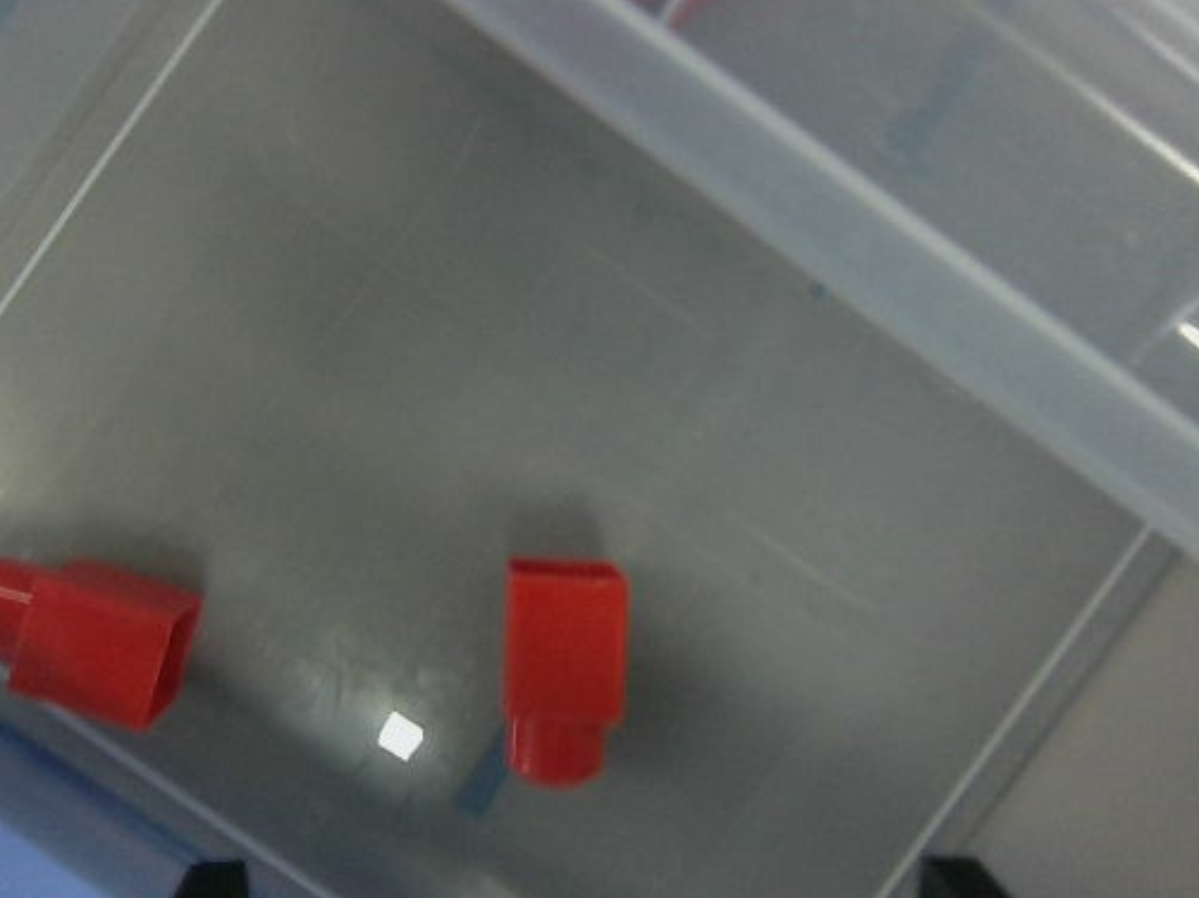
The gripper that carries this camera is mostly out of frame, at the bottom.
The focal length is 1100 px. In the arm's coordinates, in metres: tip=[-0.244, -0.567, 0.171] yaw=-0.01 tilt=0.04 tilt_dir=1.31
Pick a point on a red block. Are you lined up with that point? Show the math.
Red block: at (569, 607)
Spot straight below the gripper: (546, 661)
Error right in the image ≈ 0.006 m
Error up in the image ≈ 0.013 m
Image right, in the arm's axes = (cos(yaw), sin(yaw)) = (cos(-0.01), sin(-0.01)) = (1.000, -0.010)
Image up, in the arm's axes = (-sin(yaw), cos(yaw)) = (0.010, 1.000)
Move = error right * image right + error up * image up = 0.006 * (1.000, -0.010) + 0.013 * (0.010, 1.000) = (0.006, 0.013) m
New position = tip + move = (-0.244, -0.567) + (0.006, 0.013) = (-0.238, -0.554) m
Length of the move = sqrt(0.006^2 + 0.013^2) = 0.014 m
Lined up (within 0.02 m)? 0.014 < 0.02, so yes
